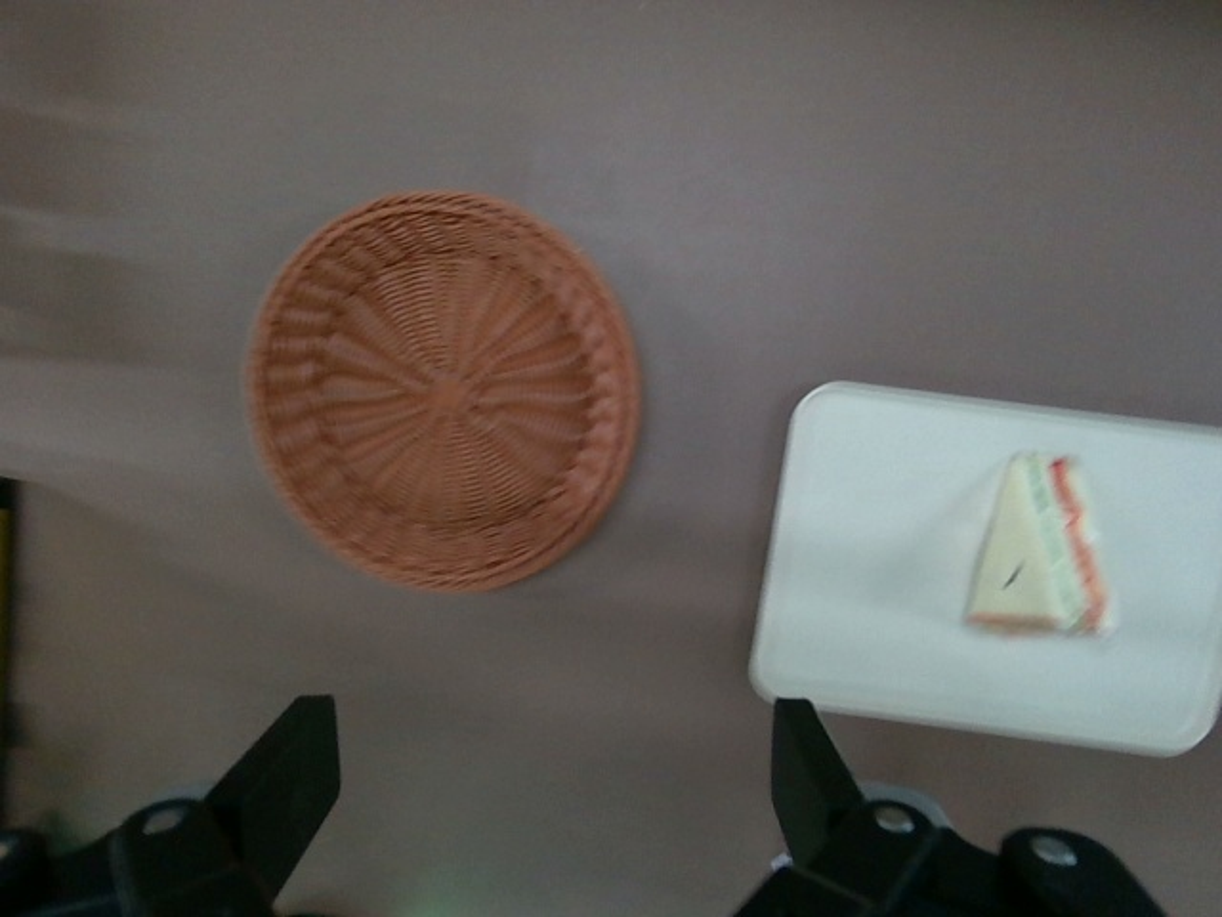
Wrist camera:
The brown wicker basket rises 5.7 centimeters from the table.
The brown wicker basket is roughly 28.8 centimeters across.
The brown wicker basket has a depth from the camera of 58.1 centimeters.
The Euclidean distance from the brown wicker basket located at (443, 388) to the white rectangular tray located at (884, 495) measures 35.9 centimeters.
